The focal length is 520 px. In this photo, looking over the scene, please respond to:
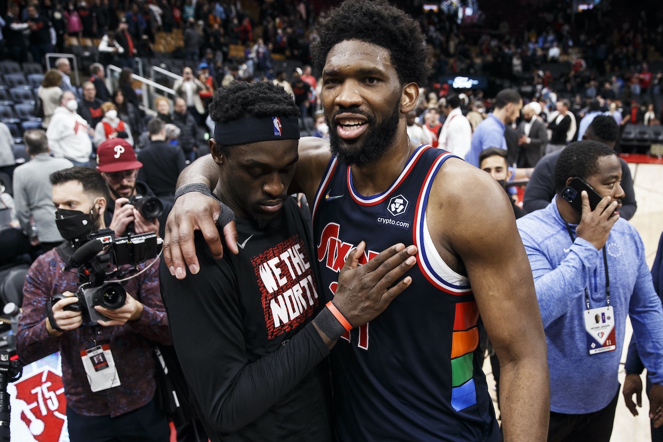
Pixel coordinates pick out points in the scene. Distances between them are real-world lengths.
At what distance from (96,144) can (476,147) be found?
5166 millimetres

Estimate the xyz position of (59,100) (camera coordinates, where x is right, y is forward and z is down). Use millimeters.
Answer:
(-3655, 7023, -1619)

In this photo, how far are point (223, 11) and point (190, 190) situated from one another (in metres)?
16.4

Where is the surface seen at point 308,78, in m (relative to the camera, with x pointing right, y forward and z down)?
(-0.56, 12.91, -3.51)

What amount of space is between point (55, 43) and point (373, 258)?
11.6 m

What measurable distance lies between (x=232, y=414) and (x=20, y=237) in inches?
165

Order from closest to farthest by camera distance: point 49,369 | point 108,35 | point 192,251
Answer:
point 192,251 < point 49,369 < point 108,35

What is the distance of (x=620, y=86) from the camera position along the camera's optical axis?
18.9 metres

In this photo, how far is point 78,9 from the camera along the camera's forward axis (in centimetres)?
1174

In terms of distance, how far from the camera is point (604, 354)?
2133mm

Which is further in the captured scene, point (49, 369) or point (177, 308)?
point (49, 369)

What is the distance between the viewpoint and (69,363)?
2209 millimetres

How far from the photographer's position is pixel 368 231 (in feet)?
4.96

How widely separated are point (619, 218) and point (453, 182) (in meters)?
1.37

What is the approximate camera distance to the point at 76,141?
249 inches

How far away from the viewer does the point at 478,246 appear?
1.34m

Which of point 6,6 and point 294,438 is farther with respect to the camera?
point 6,6

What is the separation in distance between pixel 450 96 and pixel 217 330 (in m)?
7.14

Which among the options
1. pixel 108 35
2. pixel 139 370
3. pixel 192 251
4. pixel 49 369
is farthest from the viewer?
pixel 108 35

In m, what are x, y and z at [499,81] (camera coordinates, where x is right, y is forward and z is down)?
(6.98, 21.72, -5.78)

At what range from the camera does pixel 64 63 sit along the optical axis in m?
8.40

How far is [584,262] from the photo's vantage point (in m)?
1.93

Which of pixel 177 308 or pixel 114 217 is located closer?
pixel 177 308
